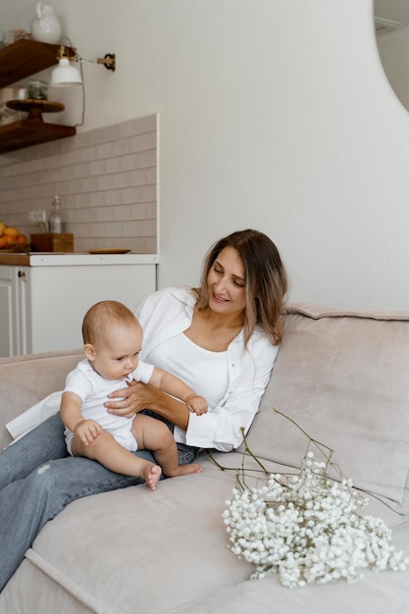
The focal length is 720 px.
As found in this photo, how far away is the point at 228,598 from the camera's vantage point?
1.22 meters

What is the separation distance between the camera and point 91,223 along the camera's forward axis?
3.94 metres

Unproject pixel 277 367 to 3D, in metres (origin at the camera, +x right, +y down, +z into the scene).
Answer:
(0.21, 0.17, 2.06)

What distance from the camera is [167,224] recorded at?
11.1ft

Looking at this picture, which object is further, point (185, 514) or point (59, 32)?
point (59, 32)

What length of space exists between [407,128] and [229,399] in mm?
1033

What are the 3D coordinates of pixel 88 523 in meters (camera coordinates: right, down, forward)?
(-0.25, 0.46, 1.53)

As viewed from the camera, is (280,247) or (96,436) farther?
(280,247)

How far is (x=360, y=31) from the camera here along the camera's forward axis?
2.43m

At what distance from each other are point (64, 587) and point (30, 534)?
0.68ft

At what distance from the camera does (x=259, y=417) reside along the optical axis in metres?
2.03

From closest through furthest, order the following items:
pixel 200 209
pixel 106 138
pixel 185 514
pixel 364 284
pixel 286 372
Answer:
pixel 185 514
pixel 286 372
pixel 364 284
pixel 200 209
pixel 106 138

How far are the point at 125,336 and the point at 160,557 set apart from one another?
602 millimetres

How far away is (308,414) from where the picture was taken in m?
1.88

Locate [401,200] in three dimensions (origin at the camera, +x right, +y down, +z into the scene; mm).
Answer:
(632, -341, 2311)

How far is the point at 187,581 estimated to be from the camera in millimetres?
1324

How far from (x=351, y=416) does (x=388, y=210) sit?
2.76ft

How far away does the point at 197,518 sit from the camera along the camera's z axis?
155cm

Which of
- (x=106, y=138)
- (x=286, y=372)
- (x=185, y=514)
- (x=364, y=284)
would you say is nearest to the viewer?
(x=185, y=514)

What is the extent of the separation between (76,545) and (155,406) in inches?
22.1

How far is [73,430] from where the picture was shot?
169 centimetres

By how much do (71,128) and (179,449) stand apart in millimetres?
2546

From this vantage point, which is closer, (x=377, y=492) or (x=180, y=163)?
(x=377, y=492)
